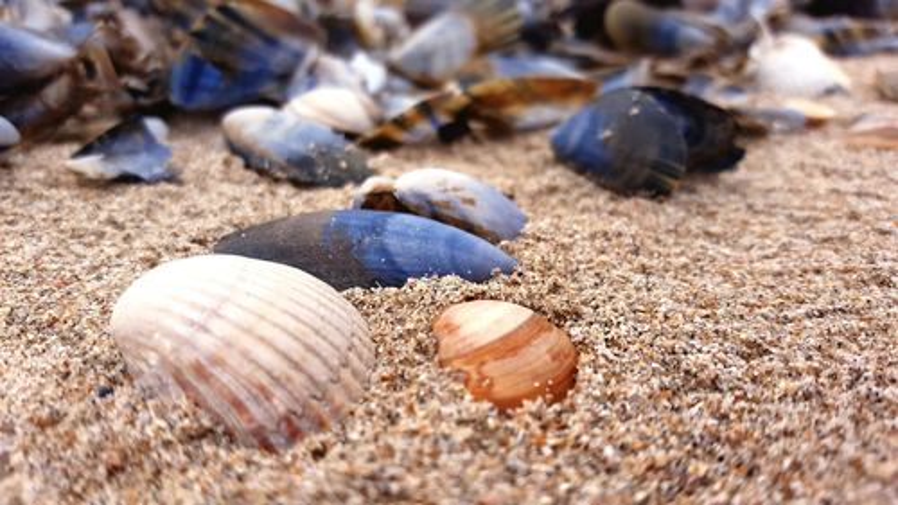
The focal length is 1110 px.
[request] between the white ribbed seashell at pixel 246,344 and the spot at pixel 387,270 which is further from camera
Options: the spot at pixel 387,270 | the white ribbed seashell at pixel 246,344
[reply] the spot at pixel 387,270
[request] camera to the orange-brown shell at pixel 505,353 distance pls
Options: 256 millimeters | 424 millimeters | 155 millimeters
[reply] 155 millimeters
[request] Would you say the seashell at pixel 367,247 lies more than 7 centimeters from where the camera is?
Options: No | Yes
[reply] Yes
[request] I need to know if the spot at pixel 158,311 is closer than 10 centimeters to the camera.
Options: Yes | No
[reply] No
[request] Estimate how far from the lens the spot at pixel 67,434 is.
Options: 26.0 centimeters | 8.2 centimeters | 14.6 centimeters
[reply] 14.6 centimeters
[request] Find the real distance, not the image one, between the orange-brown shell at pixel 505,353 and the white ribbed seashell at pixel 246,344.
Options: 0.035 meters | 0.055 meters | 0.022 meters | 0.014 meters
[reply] 0.035 meters
